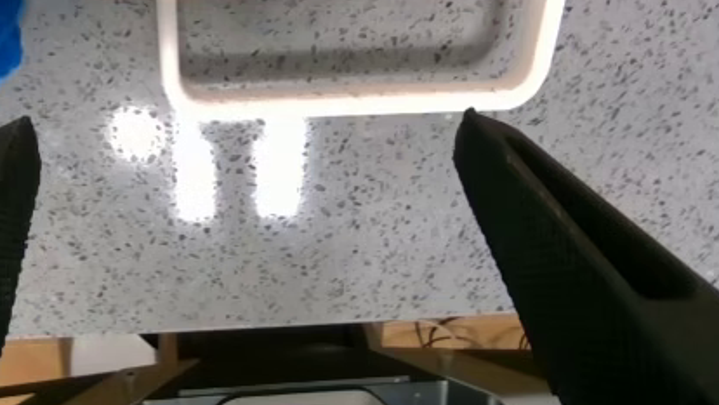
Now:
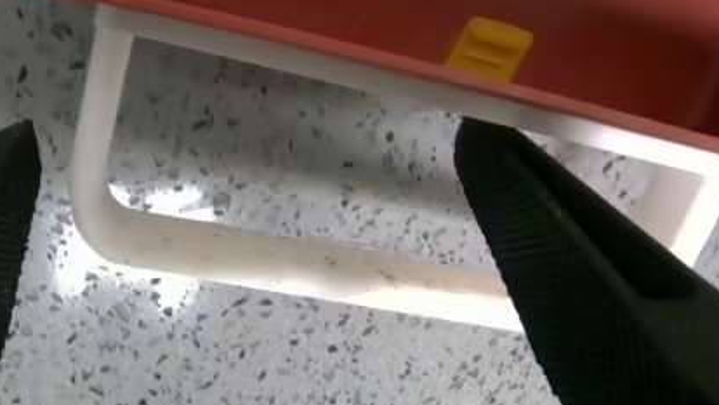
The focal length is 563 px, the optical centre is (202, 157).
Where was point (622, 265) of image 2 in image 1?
on the gripper
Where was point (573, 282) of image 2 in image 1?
on the gripper
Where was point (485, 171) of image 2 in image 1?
on the gripper
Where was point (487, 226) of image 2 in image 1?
on the gripper
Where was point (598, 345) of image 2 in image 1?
on the gripper
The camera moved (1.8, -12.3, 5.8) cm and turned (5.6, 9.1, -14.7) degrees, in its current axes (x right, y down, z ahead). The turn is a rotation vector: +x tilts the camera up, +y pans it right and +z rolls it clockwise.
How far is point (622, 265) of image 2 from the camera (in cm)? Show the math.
In image 1: it moves with the camera, so can't triangulate
Estimated depth ≈ 8.1 cm
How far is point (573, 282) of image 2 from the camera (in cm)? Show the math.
In image 1: it moves with the camera, so can't triangulate
Estimated depth ≈ 8.2 cm
